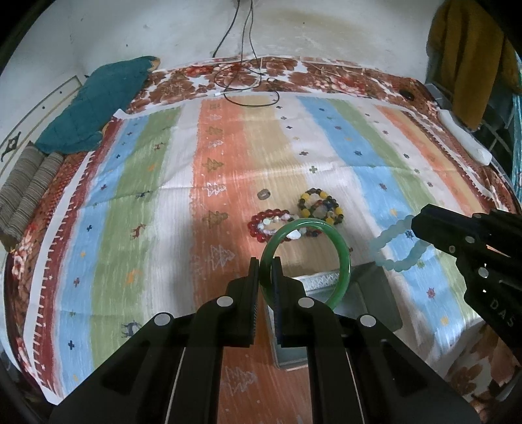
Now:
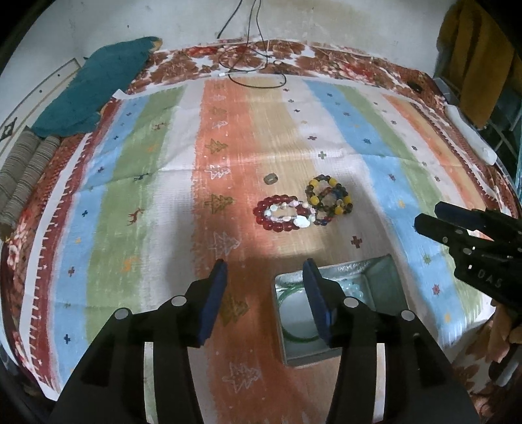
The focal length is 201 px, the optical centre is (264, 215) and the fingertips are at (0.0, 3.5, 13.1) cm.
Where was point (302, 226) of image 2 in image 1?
[293, 238]
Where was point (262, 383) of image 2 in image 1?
[257, 386]
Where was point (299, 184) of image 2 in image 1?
[291, 199]
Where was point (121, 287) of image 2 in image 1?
[125, 297]
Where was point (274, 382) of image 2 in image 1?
[269, 385]
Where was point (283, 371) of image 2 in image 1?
[277, 374]
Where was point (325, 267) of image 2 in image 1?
[314, 275]
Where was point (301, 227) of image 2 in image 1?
[292, 239]
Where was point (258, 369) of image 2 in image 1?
[253, 372]
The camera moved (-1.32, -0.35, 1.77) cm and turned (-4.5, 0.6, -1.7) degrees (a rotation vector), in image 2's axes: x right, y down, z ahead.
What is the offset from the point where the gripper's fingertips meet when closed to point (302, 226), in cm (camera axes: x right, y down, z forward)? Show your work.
Same point in image 1: (293, 238)
Lens distortion: small
Without the rotation = (293, 238) rotated by (4.5, -0.6, 1.7) degrees = (290, 223)
Parallax in x = 290 - 302 = -12 px
Pixels from centre = 290 - 264 = 26 px
Depth = (focal length × move right - pixels from centre × move ahead) / parallax = (201 × (-1.32) - 26 × 1.77) / (-12) = (-265.32 - 46.02) / (-12) = -311.34 / (-12) = 25.9 cm
Right of the camera = (x - centre x) × depth / focal length = (302 - 264) × 25.9 / 201 = 4.9 cm
Down from the camera = (y - centre y) × depth / focal length = (226 - 215) × 25.9 / 201 = 1.4 cm
Offset = (right, down, depth) - fingertips = (4.9, 1.4, 25.9) - (0.0, 3.5, 13.1) = (4.9, -2.1, 12.8) cm
Between the fingers? no
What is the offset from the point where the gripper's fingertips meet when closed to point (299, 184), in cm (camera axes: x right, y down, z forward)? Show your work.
Same point in image 1: (291, 199)
Lens distortion: small
Without the rotation = (291, 199) rotated by (4.5, -0.6, 1.7) degrees = (290, 184)
Parallax in x = 290 - 299 = -9 px, too small to triangulate
Depth ≈ 31.8 cm
Right of the camera ≈ 5.7 cm
Down from the camera ≈ -4.9 cm
Offset = (right, down, depth) - fingertips = (5.7, -4.9, 31.8) - (0.0, 3.5, 13.1) = (5.7, -8.4, 18.7) cm
Between the fingers? no
